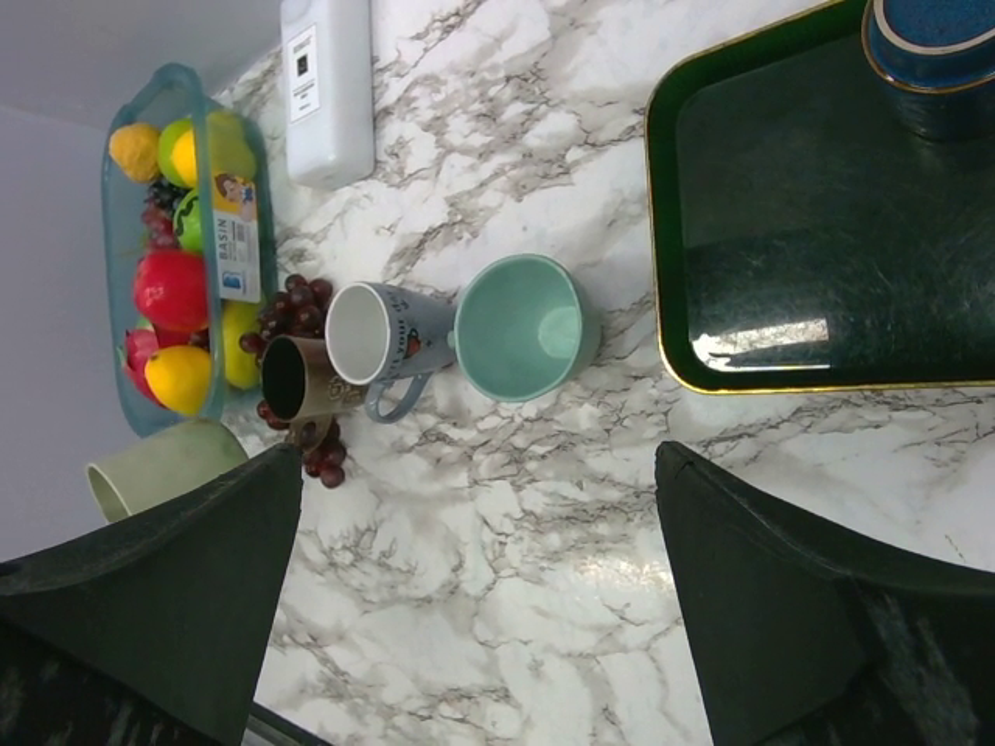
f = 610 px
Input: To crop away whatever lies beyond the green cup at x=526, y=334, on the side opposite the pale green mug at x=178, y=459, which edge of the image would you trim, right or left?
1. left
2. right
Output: 2. right
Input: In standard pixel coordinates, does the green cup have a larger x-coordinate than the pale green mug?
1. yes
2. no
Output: 1. yes
